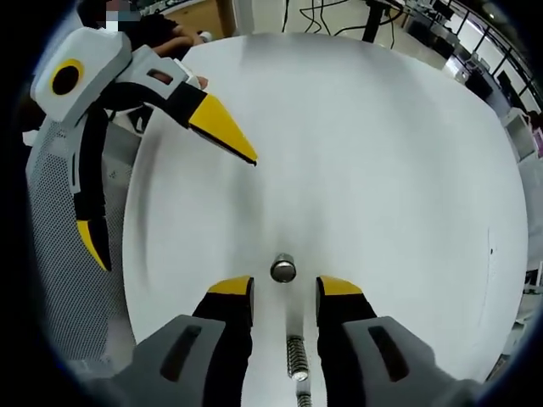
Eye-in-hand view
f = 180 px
Give the depth of the spot at pixel (308,300) relative to the camera.
13.8cm
Let me check the distance from the spot at pixel (308,300) to the spot at pixel (287,344).
4.8cm
The spot at pixel (166,233) is how far from the camera?
15.8cm
Need the camera-distance difference: the spot at pixel (399,81) minus the spot at pixel (389,213).
5.9cm
What's nearer the camera in this picture, the spot at pixel (383,178) or the spot at pixel (287,344)?
the spot at pixel (287,344)
Determine whether the spot at pixel (343,212) is located at a distance greater than 20cm from the camera.
no
I want to know how far the spot at pixel (166,233) is from the spot at pixel (383,178).
23.4cm
